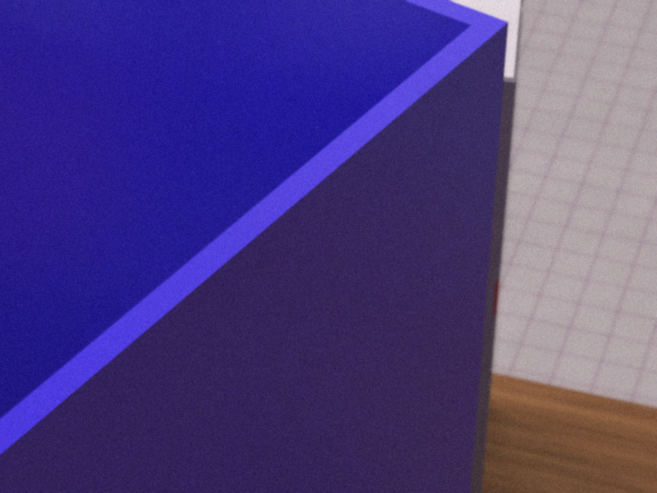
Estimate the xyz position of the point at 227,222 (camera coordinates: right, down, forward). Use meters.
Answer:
(-0.023, -0.006, 0.555)

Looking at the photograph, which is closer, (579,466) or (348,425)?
(348,425)

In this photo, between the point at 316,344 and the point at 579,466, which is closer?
the point at 316,344

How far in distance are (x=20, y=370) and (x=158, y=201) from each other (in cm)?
8.8

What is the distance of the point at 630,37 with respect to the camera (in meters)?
2.43

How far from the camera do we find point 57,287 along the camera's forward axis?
0.60 metres

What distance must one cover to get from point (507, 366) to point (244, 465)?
1578 millimetres

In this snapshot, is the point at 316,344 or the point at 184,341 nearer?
the point at 184,341

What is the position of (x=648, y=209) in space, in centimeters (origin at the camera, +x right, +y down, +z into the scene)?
(29.0, -3.3, 220.2)

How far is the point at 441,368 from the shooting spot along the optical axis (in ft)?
1.71

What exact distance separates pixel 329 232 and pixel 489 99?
0.06 metres

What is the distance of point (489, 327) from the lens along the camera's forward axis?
629mm

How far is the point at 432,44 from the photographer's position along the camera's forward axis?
49.1cm

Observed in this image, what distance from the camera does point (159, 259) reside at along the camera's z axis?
575mm

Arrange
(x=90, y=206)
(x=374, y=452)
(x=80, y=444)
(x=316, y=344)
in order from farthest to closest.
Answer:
(x=90, y=206)
(x=374, y=452)
(x=316, y=344)
(x=80, y=444)

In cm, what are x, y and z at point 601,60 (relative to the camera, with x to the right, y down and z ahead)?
(26.9, -18.3, 239.6)

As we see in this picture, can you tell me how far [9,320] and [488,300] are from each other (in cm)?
12.3

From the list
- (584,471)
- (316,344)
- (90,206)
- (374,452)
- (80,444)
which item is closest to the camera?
(80,444)

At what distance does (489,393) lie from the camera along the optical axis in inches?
25.29

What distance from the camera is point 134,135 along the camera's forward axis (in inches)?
21.96

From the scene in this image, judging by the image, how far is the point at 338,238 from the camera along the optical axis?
1.491 ft

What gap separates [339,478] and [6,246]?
0.15 m

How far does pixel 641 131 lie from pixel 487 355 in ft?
5.55
